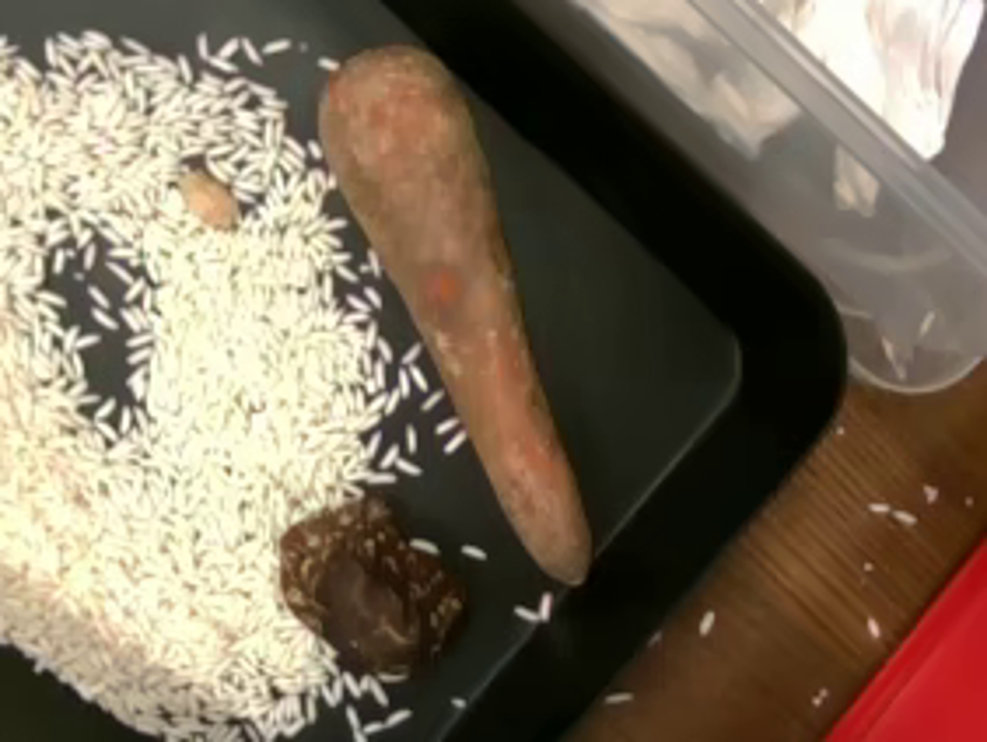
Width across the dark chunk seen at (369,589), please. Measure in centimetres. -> 2.8 cm
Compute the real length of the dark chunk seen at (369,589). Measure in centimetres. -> 4.2 cm
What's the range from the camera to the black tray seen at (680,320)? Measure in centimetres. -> 27.7 cm
